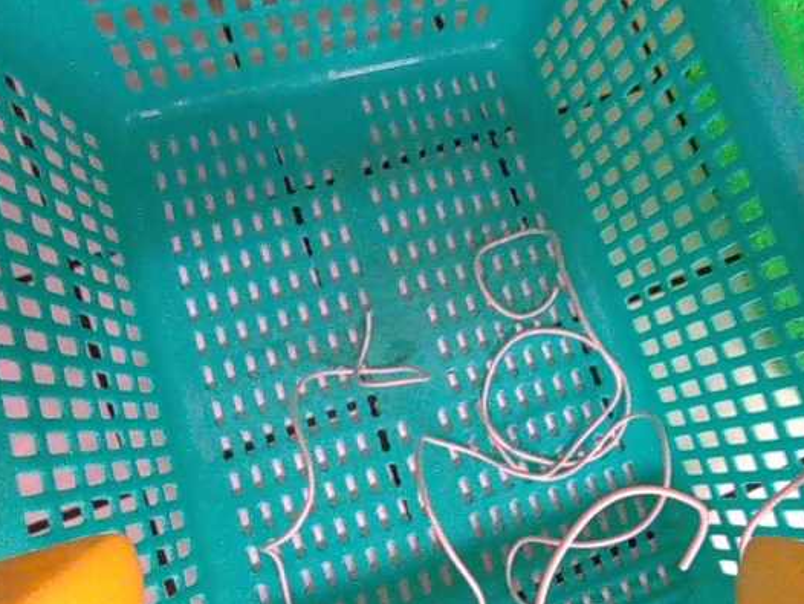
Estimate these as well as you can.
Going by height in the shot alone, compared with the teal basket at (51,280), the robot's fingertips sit lower.
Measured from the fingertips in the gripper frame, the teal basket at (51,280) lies 122 mm left, 5 mm up and 111 mm forward.
